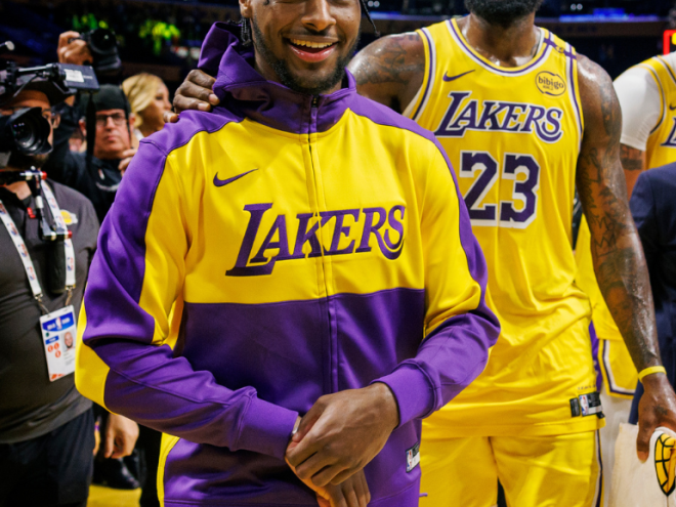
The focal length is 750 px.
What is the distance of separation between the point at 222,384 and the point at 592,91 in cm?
149

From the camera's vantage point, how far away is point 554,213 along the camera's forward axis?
2.15 metres

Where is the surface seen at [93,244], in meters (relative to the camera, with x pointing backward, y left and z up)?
(-2.80, 0.89, 0.04)

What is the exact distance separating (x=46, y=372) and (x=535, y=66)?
184 cm

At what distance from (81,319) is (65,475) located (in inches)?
58.9

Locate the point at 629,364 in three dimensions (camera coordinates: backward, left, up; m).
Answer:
(-3.16, -1.26, -0.48)

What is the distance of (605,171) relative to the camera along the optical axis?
87.2 inches

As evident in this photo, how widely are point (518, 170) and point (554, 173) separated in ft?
0.36

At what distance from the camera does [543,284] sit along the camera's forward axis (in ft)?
6.94

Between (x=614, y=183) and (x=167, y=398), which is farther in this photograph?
(x=614, y=183)

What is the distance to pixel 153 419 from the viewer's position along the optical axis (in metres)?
1.25

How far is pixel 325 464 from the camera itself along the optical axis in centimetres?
122

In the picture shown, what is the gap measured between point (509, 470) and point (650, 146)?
6.89 feet

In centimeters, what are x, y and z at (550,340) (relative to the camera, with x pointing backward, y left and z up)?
(-207, -60, -24)

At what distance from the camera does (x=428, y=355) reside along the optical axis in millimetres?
1367

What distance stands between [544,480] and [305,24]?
136 centimetres

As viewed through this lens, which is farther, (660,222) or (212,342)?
(660,222)

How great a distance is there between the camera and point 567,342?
210 cm

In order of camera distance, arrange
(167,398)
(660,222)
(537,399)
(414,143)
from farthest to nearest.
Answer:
1. (660,222)
2. (537,399)
3. (414,143)
4. (167,398)

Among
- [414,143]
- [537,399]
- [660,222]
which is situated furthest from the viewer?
[660,222]

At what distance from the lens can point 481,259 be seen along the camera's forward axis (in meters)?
1.53

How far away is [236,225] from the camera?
1.35 meters

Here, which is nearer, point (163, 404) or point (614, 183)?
point (163, 404)
